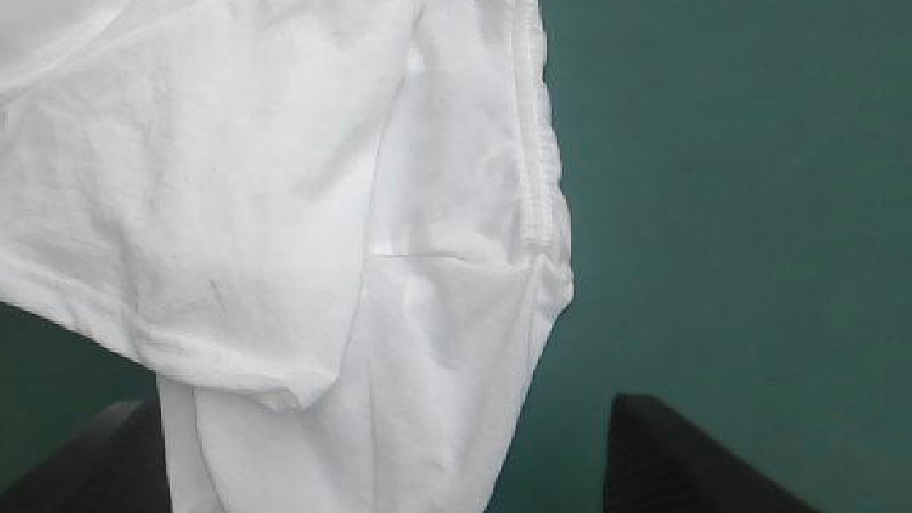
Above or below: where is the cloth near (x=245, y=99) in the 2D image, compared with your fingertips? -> above
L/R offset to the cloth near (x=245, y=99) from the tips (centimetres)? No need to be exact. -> left 5
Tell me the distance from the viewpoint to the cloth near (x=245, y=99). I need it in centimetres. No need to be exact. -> 36
